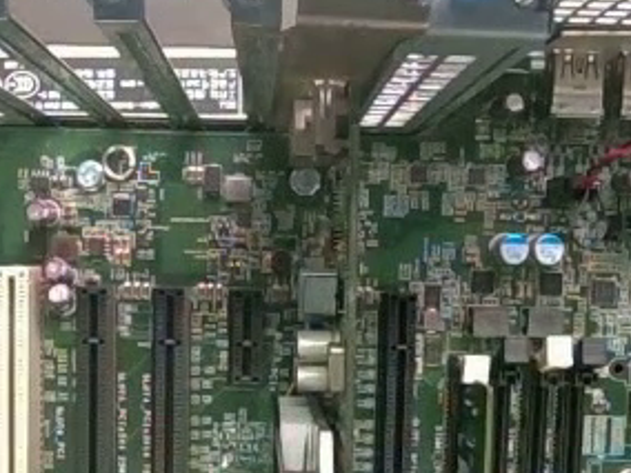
What depth would a depth sensor at the camera report for the point at (201, 265) in mm? Digits only.
Answer: 239
How far away does the point at (589, 43) sit from the point where this was shot in mm? Digits only.
Answer: 218
I'd like to know which is nearer the camera: the point at (421, 67) or the point at (101, 278).
Answer: point at (421, 67)
Is the point at (514, 285) less than 500 millimetres from the camera? (yes/no)
Answer: Yes
Guess how far the point at (52, 205) is from the lens. Measure in mm. Digits only.
Answer: 236
Tell me how far into the scene the point at (434, 351) sits, measured from the camera. Measure in mm. Digits only.
Answer: 241
What is the direct line distance between the point at (434, 351) and the point at (514, 285) in mm? Digits only.
Answer: 29
